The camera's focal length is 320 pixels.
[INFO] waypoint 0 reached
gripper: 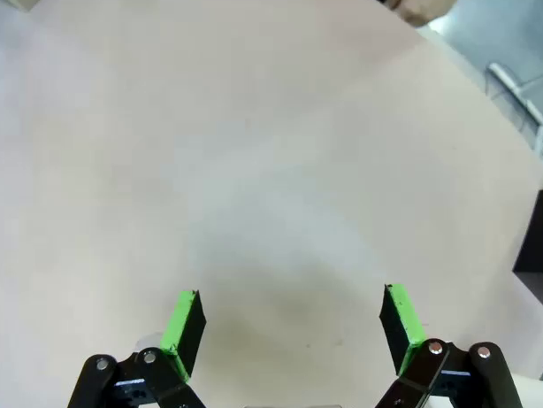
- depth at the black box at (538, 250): 10 inches
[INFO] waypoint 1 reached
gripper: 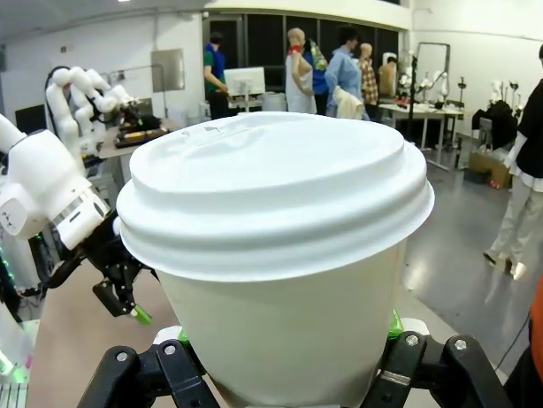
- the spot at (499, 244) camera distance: 83 inches
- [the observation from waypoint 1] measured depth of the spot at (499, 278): 78 inches
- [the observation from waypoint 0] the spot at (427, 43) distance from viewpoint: 11 inches
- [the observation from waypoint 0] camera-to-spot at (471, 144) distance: 11 inches
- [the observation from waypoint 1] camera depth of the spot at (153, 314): 24 inches
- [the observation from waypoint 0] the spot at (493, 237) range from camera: 11 inches
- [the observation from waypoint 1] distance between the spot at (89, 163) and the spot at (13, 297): 47 inches
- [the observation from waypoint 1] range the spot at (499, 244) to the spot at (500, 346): 39 inches
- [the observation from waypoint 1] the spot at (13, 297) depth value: 69 inches
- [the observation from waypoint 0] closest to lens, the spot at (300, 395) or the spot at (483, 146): the spot at (300, 395)
